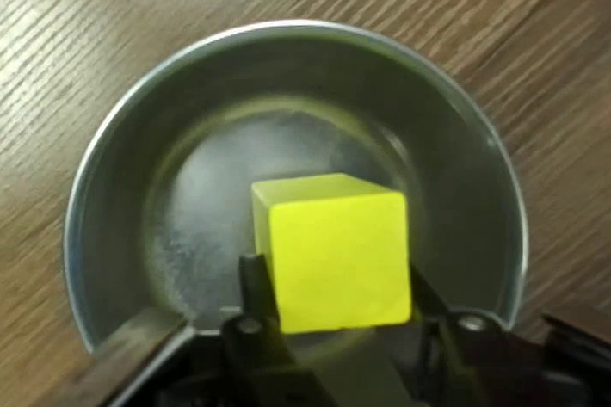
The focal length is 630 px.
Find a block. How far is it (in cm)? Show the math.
Position in the image: (340, 262)
Edge pixels: (264, 258), (408, 246)
Apparent span = √((408 - 264)² + (258 - 246)²) = 144 px
Actual span ≈ 3.3 cm
Distance = focal length · actual span / apparent span = 630 · 3.3 / 144 = 14.4 cm
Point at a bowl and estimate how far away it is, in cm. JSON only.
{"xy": [206, 205], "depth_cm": 21.0}
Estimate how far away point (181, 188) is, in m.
0.209
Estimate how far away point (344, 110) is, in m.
0.202
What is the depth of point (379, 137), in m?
0.204
